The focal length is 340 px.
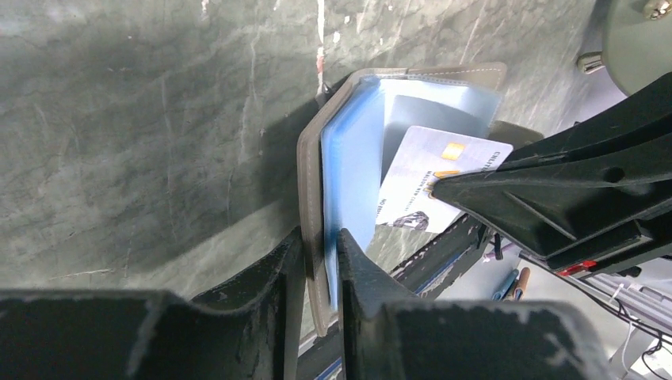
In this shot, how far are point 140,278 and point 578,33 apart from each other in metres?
0.486

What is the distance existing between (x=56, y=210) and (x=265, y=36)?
0.088m

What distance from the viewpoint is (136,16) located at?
0.311ft

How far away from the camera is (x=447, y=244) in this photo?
37.5 centimetres

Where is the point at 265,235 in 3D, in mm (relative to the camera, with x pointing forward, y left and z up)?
(170, 34, -22)

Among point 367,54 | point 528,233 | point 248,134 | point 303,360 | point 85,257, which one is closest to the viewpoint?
point 85,257

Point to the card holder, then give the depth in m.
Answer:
(353, 150), 0.136 m

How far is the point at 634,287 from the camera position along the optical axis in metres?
0.670

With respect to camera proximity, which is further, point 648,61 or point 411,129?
point 648,61

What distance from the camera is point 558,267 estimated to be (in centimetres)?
19.5

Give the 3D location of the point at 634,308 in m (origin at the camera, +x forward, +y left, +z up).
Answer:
(0.675, -0.597, -0.232)

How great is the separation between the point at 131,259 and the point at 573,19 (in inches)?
17.55

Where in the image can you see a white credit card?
[428,153]

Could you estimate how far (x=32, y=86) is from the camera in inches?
3.40

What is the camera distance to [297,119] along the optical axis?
5.98 inches

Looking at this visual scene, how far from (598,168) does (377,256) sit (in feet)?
0.510

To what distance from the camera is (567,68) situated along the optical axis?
0.416 meters

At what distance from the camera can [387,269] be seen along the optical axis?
0.965 feet

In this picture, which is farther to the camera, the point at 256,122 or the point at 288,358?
the point at 256,122
